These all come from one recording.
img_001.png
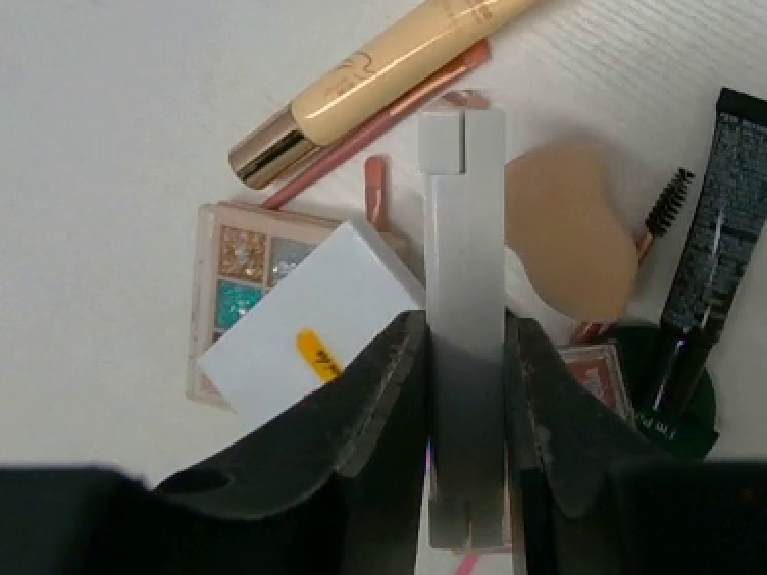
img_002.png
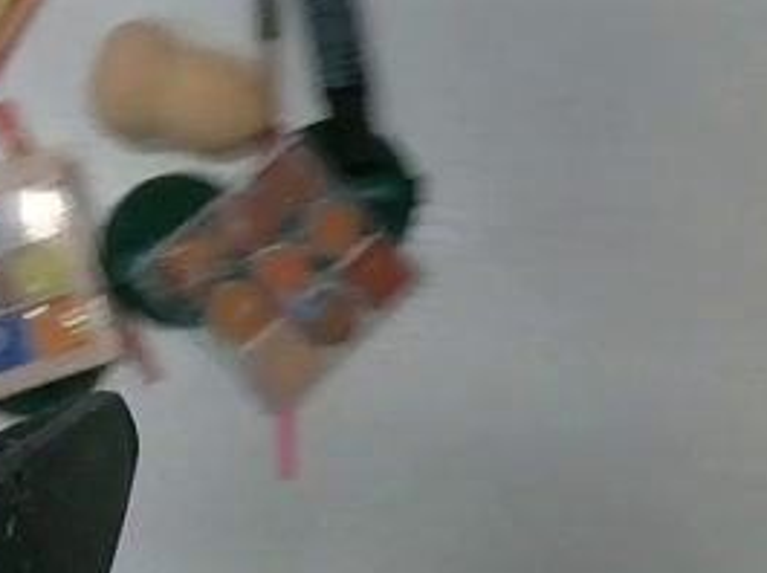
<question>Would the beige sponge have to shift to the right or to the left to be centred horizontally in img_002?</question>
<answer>right</answer>
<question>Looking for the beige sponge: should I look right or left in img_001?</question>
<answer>right</answer>
